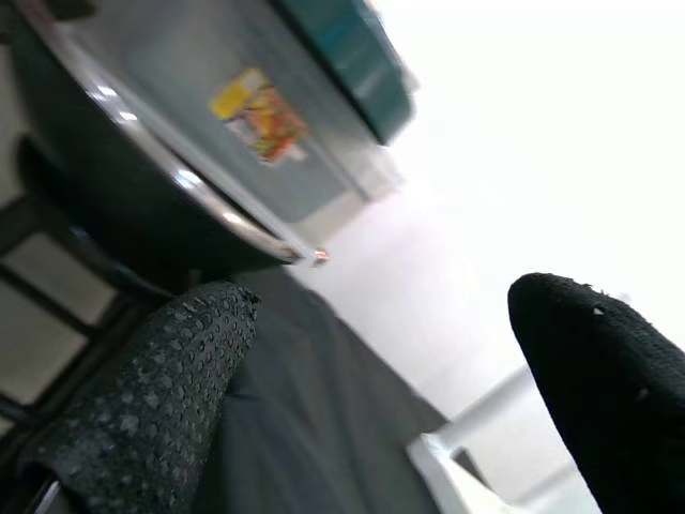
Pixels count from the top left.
shallower of point (133, 489) and point (64, 213): Point (133, 489).
shallower of point (392, 441) and point (346, 315): Point (392, 441).
shallower of point (310, 328) and point (664, 440): Point (664, 440).
